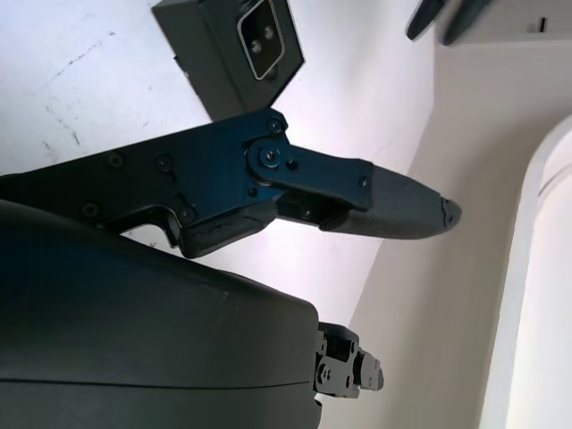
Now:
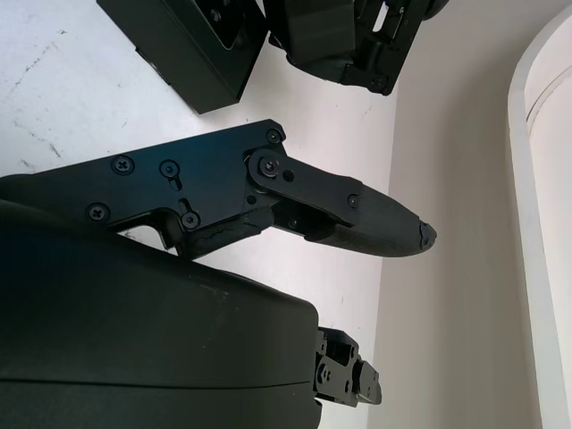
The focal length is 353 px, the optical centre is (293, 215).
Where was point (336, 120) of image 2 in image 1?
[351, 149]
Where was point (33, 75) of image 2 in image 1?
[74, 68]
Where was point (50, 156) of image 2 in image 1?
[70, 143]
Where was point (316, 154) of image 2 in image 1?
hidden
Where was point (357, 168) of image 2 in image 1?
hidden
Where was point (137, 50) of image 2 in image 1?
[175, 58]
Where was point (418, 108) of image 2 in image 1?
[436, 152]
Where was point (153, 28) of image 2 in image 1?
[194, 45]
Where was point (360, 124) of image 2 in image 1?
[374, 156]
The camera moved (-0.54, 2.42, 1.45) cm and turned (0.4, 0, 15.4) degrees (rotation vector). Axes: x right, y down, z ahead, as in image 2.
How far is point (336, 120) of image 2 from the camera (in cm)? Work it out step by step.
Same point in image 1: (351, 149)
Lens distortion: small
Corrected for the turn = (351, 149) rotated by (-0.4, 0, -15.4) degrees = (332, 139)
Shift in y = 139 − 120 = 19 px
Pixels from centre = 139 − 215 = -76 px
Depth = (focal length × move down − pixels from centre × move ahead) ÷ shift = (353 × 2.42 − (-76) × 1.45) ÷ 19 = (854.26 − (-110.2)) ÷ 19 = 964.46 ÷ 19 = 50.8 cm
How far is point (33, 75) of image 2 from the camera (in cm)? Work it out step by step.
Same point in image 1: (74, 68)
Lens distortion: small
Corrected for the turn = (74, 68) rotated by (-0.4, 0, -15.4) degrees = (44, 134)
Shift in y = 134 − 75 = 59 px
Pixels from centre = 134 − 215 = -81 px
Depth = (focal length × move down − pixels from centre × move ahead) ÷ shift = (353 × 2.42 − (-81) × 1.45) ÷ 59 = (854.26 − (-117.45)) ÷ 59 = 971.71 ÷ 59 = 16.5 cm
